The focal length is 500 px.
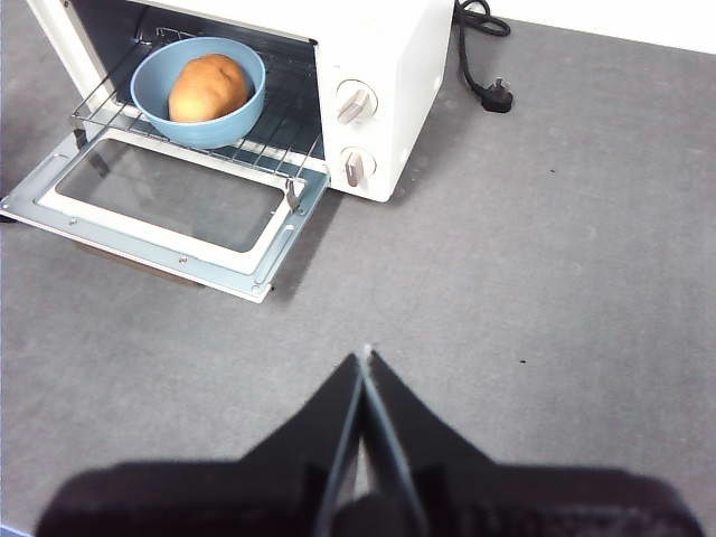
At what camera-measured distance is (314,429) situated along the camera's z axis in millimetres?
89

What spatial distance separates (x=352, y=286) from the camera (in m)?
0.504

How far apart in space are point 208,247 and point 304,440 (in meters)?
0.413

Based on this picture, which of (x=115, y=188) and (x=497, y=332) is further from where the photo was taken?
(x=115, y=188)

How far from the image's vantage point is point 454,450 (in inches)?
3.29

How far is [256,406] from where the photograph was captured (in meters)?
0.439

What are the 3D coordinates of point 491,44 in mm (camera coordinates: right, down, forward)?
(175, -314, 714)

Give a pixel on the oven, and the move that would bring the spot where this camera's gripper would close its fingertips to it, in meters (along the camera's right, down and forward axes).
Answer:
(380, 67), offset (0.011, -0.180, 0.258)

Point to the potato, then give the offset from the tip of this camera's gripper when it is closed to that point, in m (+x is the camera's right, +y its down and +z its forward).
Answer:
(207, 88), offset (-0.139, -0.182, 0.309)

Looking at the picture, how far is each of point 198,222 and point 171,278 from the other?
72 millimetres

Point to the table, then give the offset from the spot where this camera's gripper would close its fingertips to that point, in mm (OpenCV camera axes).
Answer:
(559, 281), offset (194, -11, 375)

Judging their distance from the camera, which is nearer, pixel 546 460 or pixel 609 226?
pixel 546 460

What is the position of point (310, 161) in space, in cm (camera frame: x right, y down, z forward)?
(-5.8, -10.9, 52.0)

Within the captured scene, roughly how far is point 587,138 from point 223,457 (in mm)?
536

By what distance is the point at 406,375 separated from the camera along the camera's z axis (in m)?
0.456

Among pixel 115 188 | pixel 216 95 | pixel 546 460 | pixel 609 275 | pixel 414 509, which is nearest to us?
pixel 414 509

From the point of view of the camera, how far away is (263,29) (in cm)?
40.0

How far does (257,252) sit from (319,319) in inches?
3.41

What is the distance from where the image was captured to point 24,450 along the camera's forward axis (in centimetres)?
41.6

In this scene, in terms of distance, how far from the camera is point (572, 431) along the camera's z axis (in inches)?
16.98
